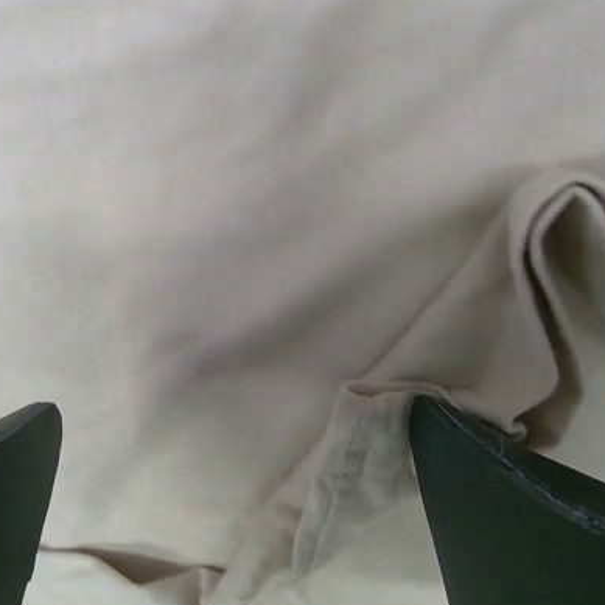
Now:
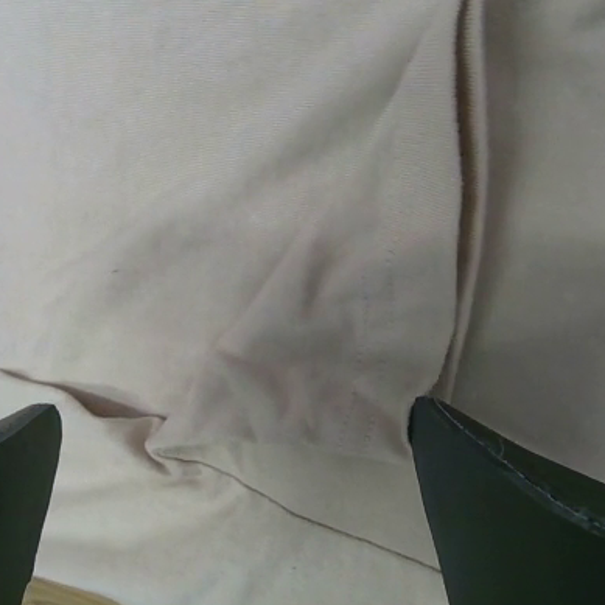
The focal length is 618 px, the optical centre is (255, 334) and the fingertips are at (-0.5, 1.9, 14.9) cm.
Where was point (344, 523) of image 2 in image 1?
out of view
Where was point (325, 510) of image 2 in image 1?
out of view
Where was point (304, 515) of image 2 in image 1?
out of view
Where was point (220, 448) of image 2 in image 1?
[284, 591]
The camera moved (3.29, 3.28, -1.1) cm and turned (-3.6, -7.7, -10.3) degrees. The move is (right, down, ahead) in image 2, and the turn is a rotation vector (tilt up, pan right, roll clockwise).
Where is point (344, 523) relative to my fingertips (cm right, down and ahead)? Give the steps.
In image 1: out of view, so can't triangulate
Estimated depth: about 18.8 cm
Right of the camera = (x - centre x) * depth / focal length = (344 - 255) * 18.8 / 618 = 2.7 cm
Down from the camera = (y - centre y) * depth / focal length = (523 - 334) * 18.8 / 618 = 5.7 cm
Offset = (right, down, depth) - fingertips = (2.7, 5.7, 18.8) - (-0.5, 1.9, 14.9) = (3.2, 3.8, 3.9) cm
Between the fingers? no
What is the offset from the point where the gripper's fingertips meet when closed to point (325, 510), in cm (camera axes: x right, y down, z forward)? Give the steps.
In image 1: out of view, so can't triangulate
Estimated depth: about 18.9 cm
Right of the camera = (x - centre x) * depth / focal length = (325 - 255) * 18.9 / 618 = 2.1 cm
Down from the camera = (y - centre y) * depth / focal length = (510 - 334) * 18.9 / 618 = 5.4 cm
Offset = (right, down, depth) - fingertips = (2.1, 5.4, 18.9) - (-0.5, 1.9, 14.9) = (2.6, 3.5, 4.0) cm
Between the fingers? no
